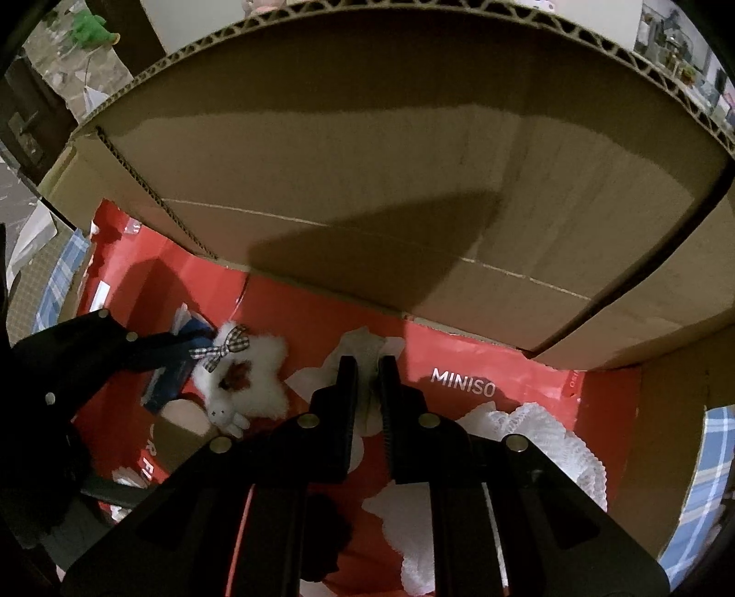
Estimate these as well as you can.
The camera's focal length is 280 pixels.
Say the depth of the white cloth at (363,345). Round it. 13 cm
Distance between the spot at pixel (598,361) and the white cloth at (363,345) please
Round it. 12 cm
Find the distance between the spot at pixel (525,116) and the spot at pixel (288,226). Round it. 9 cm
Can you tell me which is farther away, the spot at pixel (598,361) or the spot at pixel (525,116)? the spot at pixel (598,361)
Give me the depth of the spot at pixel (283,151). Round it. 7 cm
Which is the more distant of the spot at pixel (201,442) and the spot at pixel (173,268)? the spot at pixel (173,268)
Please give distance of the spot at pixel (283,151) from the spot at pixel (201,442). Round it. 15 cm
